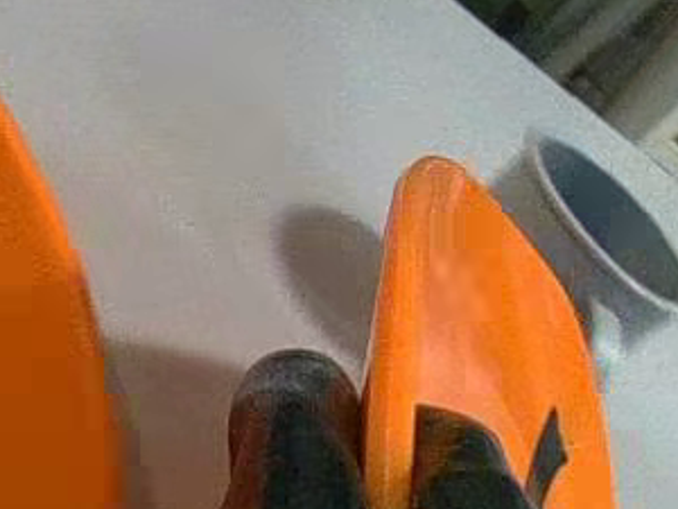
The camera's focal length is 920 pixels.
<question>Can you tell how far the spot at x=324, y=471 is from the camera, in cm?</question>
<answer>7cm.</answer>
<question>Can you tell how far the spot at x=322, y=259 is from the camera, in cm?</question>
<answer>34cm.</answer>
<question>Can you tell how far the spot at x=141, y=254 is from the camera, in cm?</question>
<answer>27cm.</answer>
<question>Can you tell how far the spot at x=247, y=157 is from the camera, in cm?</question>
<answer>35cm.</answer>
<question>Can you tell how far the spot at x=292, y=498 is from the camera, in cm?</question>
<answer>7cm.</answer>
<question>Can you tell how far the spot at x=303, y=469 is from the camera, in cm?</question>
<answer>7cm.</answer>
